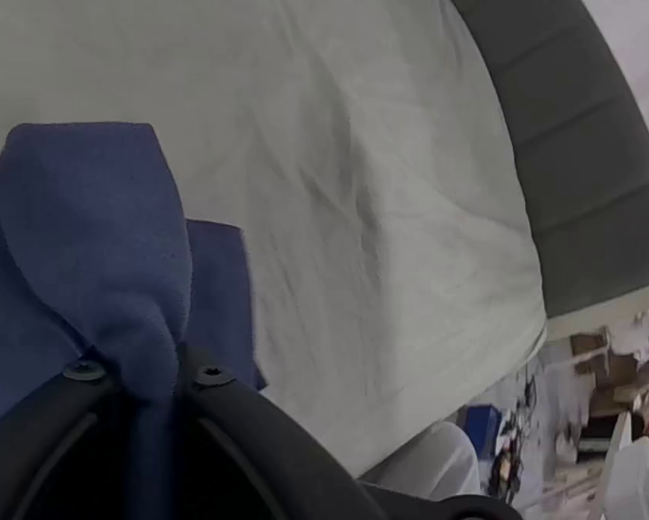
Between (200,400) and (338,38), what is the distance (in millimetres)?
491

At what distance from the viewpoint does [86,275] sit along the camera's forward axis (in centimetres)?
10.0

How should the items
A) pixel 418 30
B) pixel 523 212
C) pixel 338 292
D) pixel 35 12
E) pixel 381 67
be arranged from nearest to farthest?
pixel 35 12
pixel 338 292
pixel 381 67
pixel 418 30
pixel 523 212

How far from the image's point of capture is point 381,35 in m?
0.579

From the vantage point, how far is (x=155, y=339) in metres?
0.101

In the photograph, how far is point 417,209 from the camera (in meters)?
0.514

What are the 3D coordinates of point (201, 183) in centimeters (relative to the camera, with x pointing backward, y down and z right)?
(-29.0, -5.2, -8.3)

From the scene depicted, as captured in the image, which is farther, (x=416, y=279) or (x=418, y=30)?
(x=418, y=30)

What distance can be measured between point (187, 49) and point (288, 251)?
0.178 metres

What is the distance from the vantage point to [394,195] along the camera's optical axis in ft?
1.580

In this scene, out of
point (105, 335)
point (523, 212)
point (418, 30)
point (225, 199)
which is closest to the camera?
point (105, 335)

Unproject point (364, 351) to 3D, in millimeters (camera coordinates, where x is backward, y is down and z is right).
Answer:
(-395, 80, 38)

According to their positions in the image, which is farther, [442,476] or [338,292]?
[442,476]

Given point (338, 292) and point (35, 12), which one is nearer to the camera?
point (35, 12)

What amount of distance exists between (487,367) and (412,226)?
0.237 metres

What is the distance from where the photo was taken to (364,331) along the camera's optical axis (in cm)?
39.9

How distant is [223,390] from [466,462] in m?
0.470

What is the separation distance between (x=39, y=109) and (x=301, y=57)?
284 millimetres

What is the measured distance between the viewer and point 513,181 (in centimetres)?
78.6

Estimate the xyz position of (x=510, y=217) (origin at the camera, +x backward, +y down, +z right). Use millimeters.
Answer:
(-736, -54, 321)

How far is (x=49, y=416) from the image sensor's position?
71 millimetres

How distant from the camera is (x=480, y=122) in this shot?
74.5 cm

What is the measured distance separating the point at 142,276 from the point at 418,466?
1.422ft
